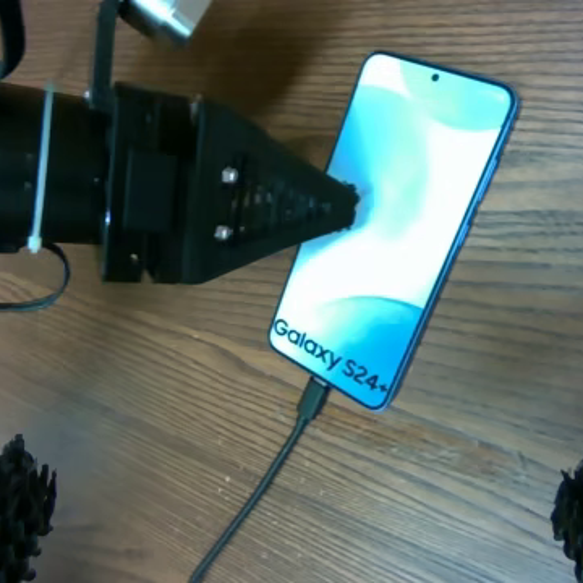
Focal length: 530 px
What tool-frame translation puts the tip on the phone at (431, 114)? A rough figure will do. Approximately 0.05 meters to the right, 0.05 meters up and 0.17 meters forward.
